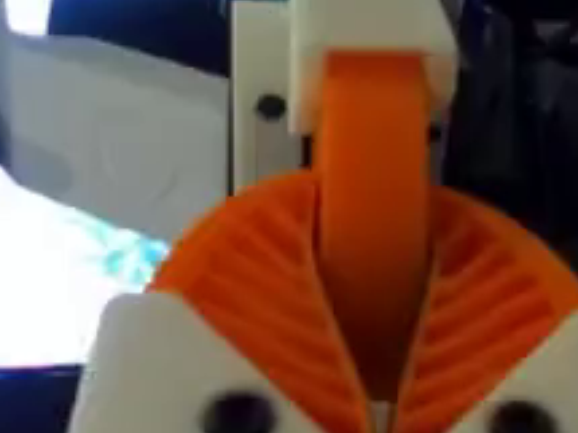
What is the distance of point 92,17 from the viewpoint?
337 millimetres

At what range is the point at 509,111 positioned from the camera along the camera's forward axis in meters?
0.371

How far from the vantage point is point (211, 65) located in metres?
0.326

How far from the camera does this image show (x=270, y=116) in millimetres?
272

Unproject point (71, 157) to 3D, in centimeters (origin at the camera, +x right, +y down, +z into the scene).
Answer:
(-7.0, -2.0, 32.6)

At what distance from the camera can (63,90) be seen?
0.319 meters

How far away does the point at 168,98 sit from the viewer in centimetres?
30.1

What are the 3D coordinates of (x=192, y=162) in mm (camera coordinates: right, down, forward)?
(-29, -17, 302)

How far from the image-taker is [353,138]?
15.3 cm

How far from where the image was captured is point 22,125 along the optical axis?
0.331 metres

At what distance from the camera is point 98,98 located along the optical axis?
0.313 meters
